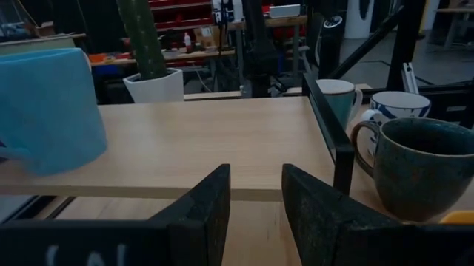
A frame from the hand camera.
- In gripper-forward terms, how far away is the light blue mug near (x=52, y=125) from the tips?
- 0.083 meters along the approach axis.
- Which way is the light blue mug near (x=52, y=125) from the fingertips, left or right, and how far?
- About 0.159 meters to the left.
